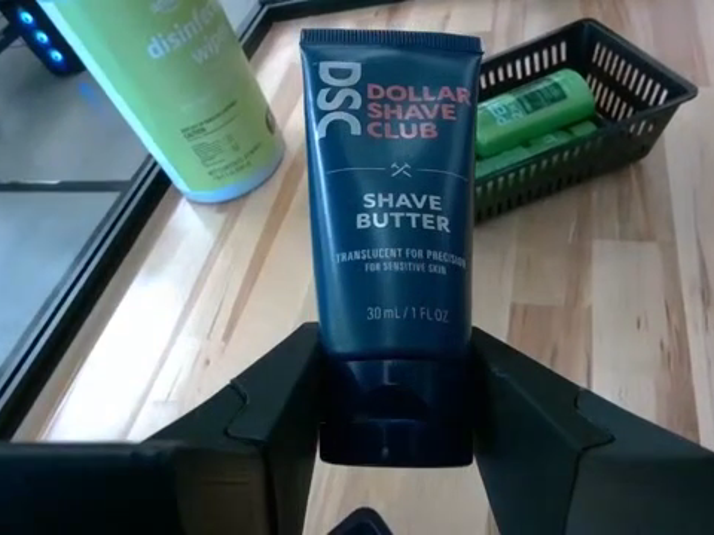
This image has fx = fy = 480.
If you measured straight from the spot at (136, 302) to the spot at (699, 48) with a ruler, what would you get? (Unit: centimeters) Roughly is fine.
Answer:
roughly 48 centimeters
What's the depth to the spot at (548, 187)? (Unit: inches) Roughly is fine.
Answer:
roughly 12 inches
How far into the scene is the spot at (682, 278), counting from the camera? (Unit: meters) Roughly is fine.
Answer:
roughly 0.27 meters
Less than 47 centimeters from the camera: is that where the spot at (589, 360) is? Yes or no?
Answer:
yes
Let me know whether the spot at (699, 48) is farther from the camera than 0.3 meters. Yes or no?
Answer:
yes
